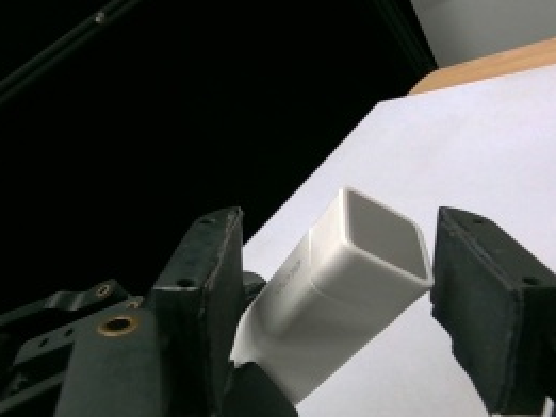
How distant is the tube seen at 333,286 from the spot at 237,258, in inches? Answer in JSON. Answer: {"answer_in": 0.8}
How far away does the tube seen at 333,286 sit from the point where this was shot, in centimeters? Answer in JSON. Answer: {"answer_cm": 9.0}
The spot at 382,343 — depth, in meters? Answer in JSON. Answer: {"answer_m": 0.284}
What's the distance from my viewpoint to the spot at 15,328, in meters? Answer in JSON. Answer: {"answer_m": 0.159}
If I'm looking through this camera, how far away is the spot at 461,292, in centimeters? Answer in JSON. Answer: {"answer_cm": 8.6}
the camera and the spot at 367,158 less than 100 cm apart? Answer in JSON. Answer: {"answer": true}
